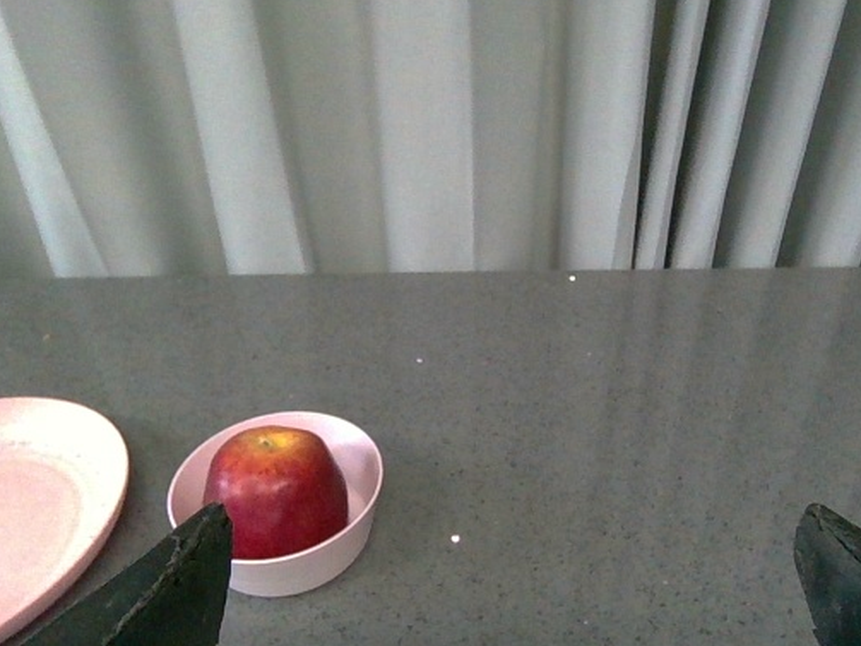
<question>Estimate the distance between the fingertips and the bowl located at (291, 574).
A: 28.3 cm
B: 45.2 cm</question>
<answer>A</answer>
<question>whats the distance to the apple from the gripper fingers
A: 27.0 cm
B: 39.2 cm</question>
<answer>A</answer>
